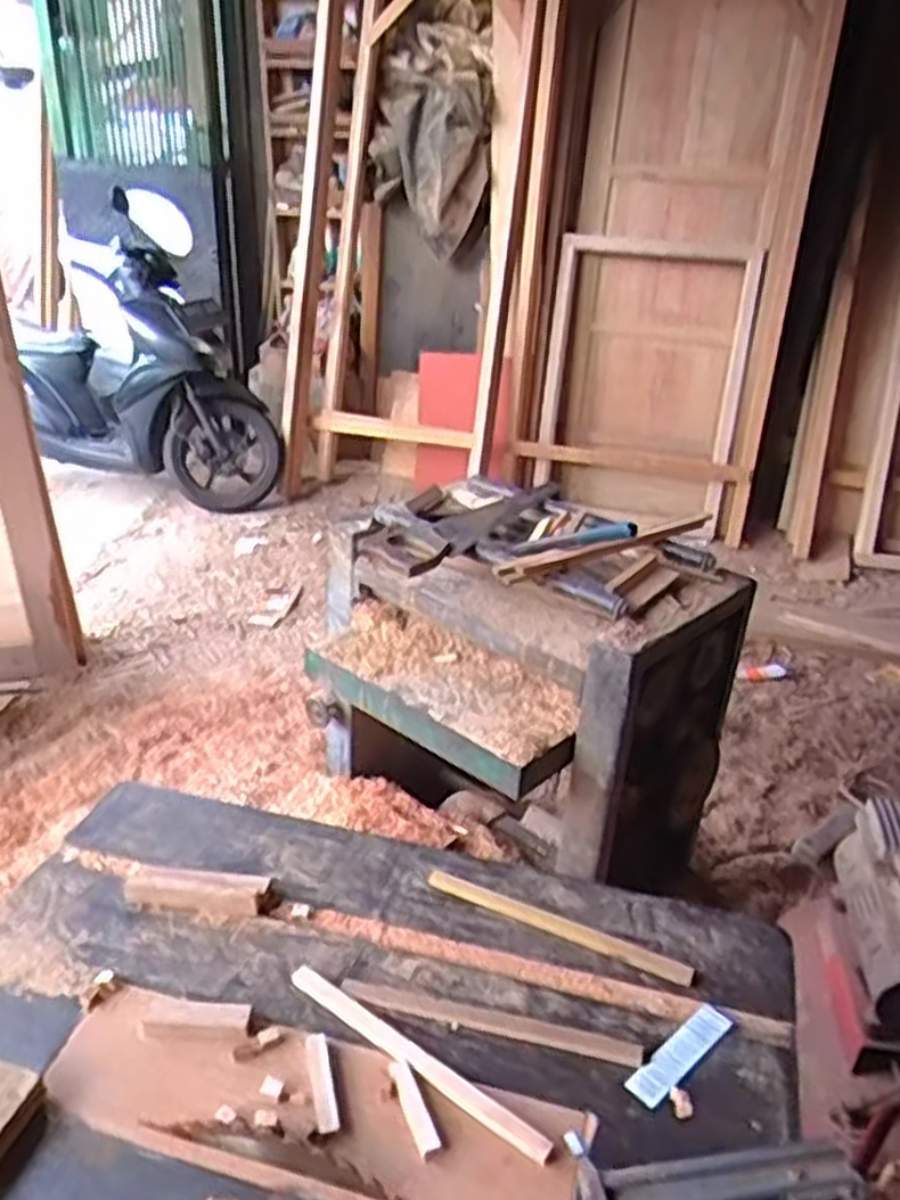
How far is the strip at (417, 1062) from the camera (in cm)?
79.4
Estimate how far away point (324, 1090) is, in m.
0.762
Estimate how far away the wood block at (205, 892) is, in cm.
94.9
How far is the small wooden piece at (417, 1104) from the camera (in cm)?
75.3
